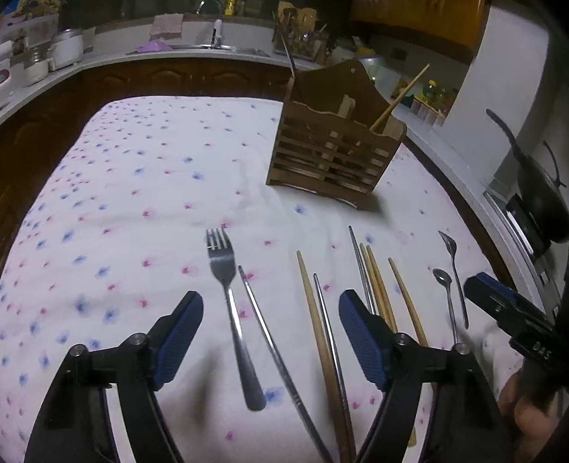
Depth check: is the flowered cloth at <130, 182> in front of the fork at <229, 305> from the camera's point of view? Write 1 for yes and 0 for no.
0
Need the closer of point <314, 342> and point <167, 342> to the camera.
point <167, 342>
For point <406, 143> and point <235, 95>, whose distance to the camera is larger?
point <235, 95>
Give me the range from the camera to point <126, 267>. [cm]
16.8
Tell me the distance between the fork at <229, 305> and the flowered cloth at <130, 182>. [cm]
19.6
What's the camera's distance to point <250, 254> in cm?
21.7
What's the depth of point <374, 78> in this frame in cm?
99.4
